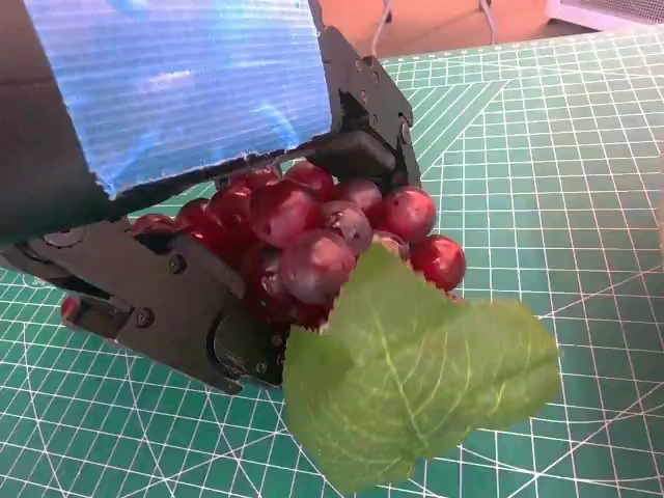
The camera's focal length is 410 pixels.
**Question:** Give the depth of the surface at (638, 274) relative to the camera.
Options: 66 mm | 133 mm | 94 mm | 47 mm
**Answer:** 133 mm

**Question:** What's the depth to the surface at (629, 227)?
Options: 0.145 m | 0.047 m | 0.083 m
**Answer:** 0.145 m

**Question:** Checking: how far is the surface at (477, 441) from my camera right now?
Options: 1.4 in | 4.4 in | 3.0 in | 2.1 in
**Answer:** 4.4 in

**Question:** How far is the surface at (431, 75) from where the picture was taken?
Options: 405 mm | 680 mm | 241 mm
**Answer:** 241 mm

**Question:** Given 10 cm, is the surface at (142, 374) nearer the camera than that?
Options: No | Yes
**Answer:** No

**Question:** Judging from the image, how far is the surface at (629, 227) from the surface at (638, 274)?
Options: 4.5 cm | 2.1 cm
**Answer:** 2.1 cm

